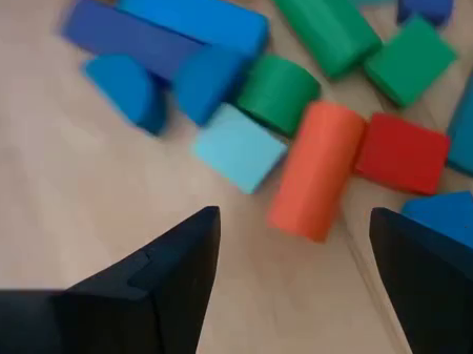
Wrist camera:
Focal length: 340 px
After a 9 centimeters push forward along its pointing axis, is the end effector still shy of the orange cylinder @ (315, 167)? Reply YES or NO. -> NO
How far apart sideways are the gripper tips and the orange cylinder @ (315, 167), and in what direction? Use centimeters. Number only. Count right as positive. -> 1.2
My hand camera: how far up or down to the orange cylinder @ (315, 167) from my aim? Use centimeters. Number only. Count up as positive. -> 0.5
